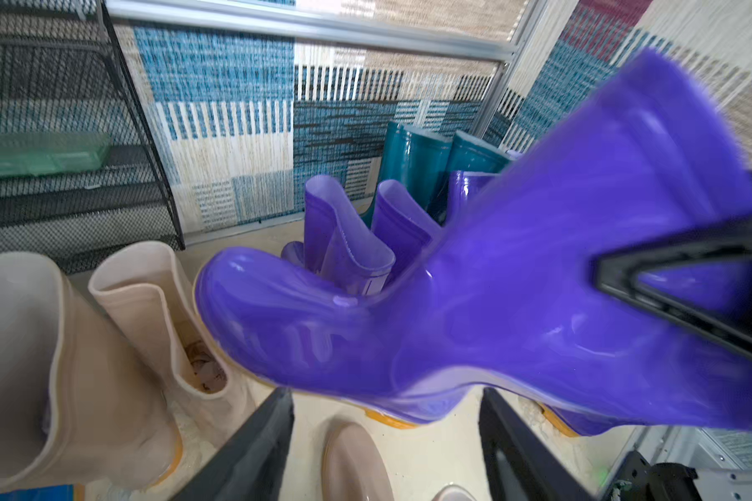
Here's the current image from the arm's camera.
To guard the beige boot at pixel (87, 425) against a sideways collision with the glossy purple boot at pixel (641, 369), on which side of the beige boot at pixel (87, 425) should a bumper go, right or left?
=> Right
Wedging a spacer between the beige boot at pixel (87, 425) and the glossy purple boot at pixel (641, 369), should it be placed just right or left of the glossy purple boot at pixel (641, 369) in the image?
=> Left
